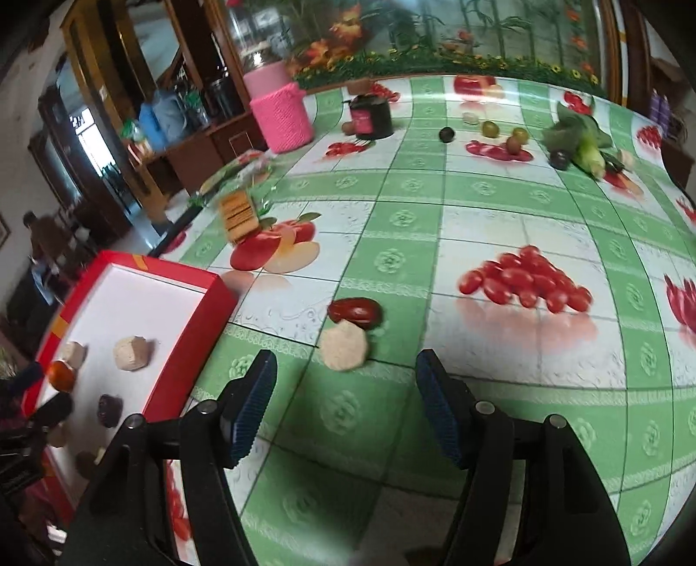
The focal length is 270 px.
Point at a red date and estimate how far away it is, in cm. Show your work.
Position in the image: (356, 311)
Edges: (328, 305), (383, 318)
Apparent span = √((383 − 328)² + (318 − 305)²) = 57 px
True span ≈ 3.1 cm
Depth = focal length × true span / apparent span = 270 × 3.1 / 57 = 14.7 cm
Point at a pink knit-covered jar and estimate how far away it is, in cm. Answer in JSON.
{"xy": [281, 111], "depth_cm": 31.7}
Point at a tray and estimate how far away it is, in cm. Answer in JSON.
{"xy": [209, 314], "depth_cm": 15.8}
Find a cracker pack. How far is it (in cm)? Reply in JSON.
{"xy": [237, 213], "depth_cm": 25.2}
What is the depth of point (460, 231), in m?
0.180
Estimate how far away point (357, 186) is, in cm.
24.9
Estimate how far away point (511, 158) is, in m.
0.237
